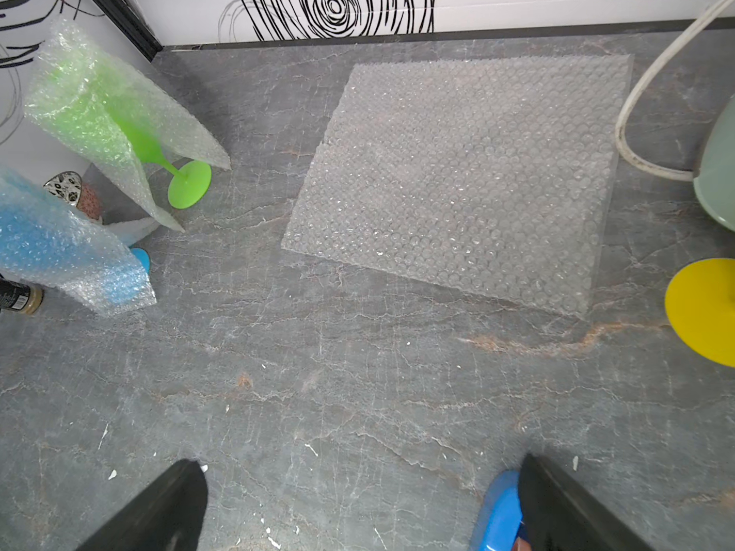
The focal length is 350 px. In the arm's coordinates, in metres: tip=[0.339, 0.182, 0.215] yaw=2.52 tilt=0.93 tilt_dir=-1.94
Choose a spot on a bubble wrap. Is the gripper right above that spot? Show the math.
Bubble wrap: at (11, 228)
Going straight down, the gripper lands at: (445, 457)
Gap right in the image: about -0.365 m
Gap up in the image: about 0.174 m
Image right, in the arm's axes = (cos(yaw), sin(yaw)) = (cos(2.52), sin(2.52)) = (-0.813, 0.582)
Image up, in the arm's axes = (-sin(yaw), cos(yaw)) = (-0.582, -0.813)
Move = gap right * image right + gap up * image up = -0.365 * (-0.813, 0.582) + 0.174 * (-0.582, -0.813) = (0.195, -0.354) m
New position = tip + move = (0.339, 0.182) + (0.195, -0.354) = (0.534, -0.172) m
Length of the move = sqrt(0.195^2 + (-0.354)^2) = 0.404 m
Lined up (within 0.02 m)? 0.404 >= 0.02, so no
